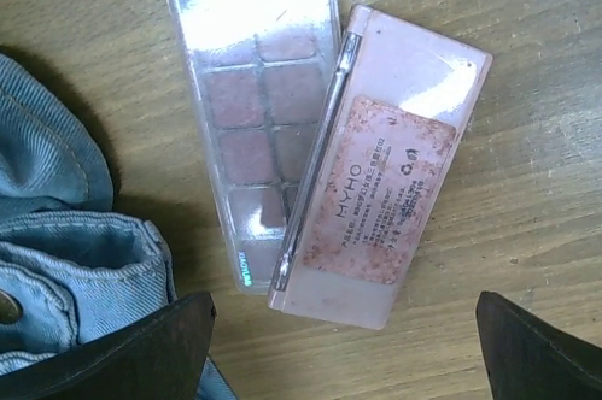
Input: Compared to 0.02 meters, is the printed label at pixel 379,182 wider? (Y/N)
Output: Y
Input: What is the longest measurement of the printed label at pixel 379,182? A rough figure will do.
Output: 6 centimeters
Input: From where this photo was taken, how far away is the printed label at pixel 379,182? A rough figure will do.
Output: 16 centimeters
